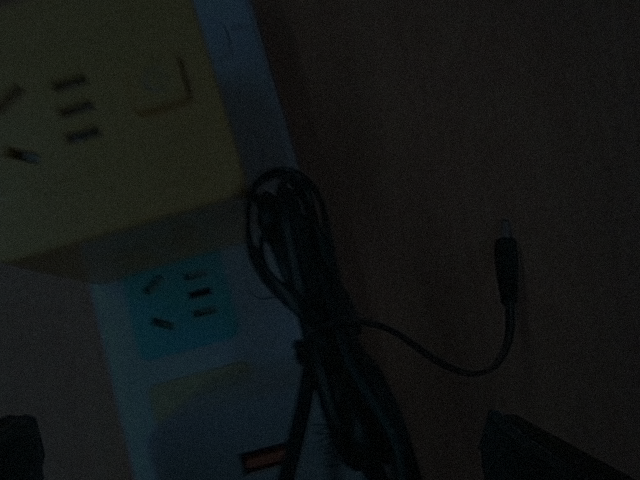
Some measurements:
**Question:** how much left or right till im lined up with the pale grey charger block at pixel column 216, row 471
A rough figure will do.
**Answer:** 1 cm left

